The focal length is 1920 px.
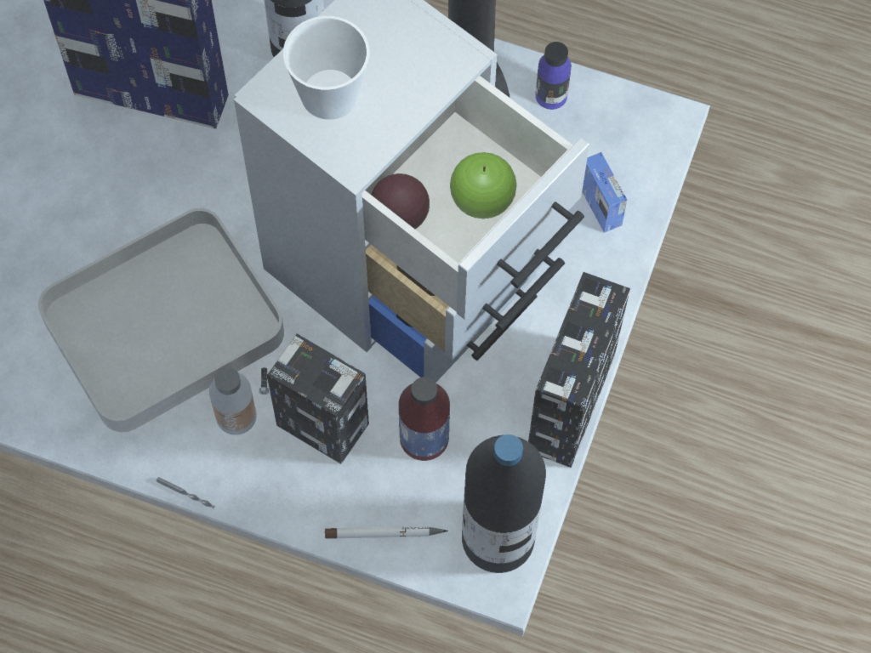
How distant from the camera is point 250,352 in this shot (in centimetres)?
235.9

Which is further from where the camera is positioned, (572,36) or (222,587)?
(572,36)

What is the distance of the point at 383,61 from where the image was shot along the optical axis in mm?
2080

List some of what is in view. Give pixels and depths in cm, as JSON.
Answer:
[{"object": "ball", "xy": [404, 197], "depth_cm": 209.0}]

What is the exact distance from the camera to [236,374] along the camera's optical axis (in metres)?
2.254

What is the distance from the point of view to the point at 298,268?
233.6 cm

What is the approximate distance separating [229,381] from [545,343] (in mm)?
412

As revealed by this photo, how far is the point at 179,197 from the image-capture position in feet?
8.149

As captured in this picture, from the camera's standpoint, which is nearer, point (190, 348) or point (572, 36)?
point (190, 348)

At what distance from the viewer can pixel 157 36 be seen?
2.345 meters

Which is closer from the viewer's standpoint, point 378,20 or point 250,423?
point 378,20

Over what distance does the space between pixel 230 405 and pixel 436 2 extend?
127.2 cm

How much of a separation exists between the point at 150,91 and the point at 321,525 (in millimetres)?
615

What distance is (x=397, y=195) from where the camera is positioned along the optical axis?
2.090 m

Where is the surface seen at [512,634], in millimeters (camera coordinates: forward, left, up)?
(2876, -116, -463)

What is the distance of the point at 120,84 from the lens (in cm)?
248.3

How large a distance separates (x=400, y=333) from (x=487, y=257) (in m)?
0.311

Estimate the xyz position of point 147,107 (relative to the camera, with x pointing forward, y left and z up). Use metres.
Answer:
(2.521, 0.379, 0.288)
